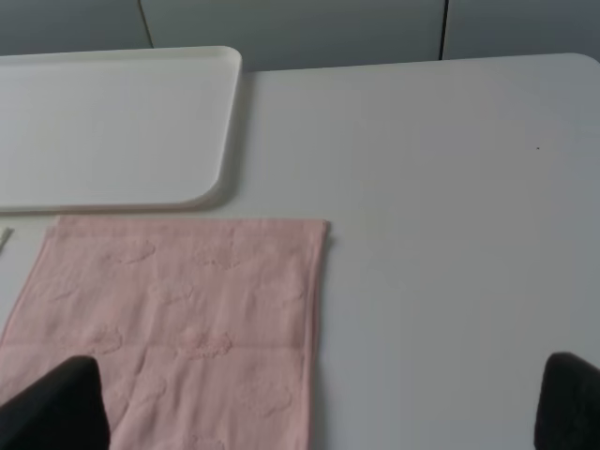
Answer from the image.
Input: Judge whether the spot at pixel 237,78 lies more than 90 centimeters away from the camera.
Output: no
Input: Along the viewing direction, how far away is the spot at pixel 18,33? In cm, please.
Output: about 72.4 centimeters
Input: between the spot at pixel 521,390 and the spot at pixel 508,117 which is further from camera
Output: the spot at pixel 508,117
